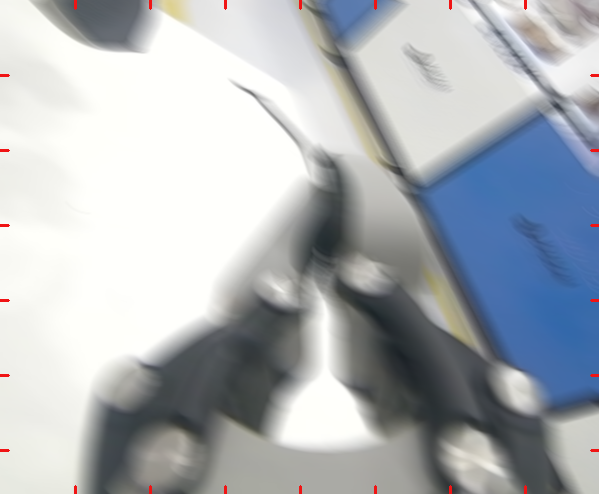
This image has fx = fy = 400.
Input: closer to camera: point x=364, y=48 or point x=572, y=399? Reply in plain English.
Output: In the depth comparison of point x=364, y=48 and point x=572, y=399, the closer one is point x=572, y=399.
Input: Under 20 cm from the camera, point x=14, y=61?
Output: No.
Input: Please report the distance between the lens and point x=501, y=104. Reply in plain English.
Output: The distance between the lens and point x=501, y=104 is 198.1 cm.
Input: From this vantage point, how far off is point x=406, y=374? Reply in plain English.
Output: From where the picture was taken, point x=406, y=374 is about 7.6 cm away.
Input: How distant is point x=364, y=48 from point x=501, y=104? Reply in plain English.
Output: The direct distance between point x=501, y=104 and point x=364, y=48 works out to 119.4 cm.
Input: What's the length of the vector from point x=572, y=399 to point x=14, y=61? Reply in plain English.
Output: The estimated distance from point x=14, y=61 to point x=572, y=399 is 196.8 cm.
